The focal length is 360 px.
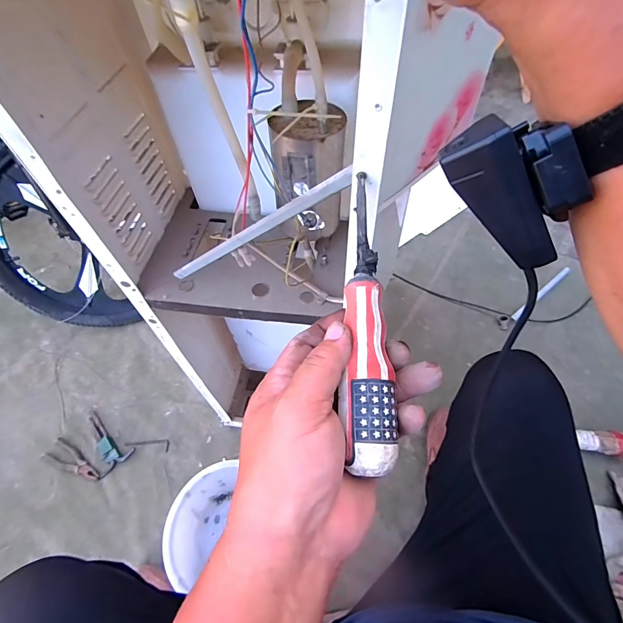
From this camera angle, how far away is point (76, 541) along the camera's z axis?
2.662 feet

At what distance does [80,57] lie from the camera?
1.121 ft

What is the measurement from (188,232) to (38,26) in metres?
0.254

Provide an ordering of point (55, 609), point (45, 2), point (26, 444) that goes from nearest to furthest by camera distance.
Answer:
point (45, 2), point (55, 609), point (26, 444)

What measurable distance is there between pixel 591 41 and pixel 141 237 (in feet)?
1.544

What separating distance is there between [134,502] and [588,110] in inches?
39.67

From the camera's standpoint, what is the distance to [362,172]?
10.22 inches

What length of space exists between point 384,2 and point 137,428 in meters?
1.001

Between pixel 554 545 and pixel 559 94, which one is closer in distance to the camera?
pixel 559 94

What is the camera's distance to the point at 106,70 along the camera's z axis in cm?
37.4

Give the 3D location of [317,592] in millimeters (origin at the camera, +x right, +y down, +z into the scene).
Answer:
(3, 138, 178)

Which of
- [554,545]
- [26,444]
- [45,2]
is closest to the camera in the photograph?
[45,2]

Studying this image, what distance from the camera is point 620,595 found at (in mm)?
653

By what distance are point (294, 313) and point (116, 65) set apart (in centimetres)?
32.9

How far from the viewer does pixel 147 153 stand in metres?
0.462

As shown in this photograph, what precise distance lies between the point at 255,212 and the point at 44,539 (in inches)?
37.11

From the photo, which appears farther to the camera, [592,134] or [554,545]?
[554,545]

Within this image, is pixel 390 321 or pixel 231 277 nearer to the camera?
pixel 231 277

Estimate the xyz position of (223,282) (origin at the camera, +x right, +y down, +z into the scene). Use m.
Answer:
(-0.113, -0.037, 0.465)

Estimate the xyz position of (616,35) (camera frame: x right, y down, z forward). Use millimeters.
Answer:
(104, -94, 123)

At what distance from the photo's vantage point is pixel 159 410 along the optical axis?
3.135ft

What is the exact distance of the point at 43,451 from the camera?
0.915 m

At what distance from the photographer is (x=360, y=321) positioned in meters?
0.217
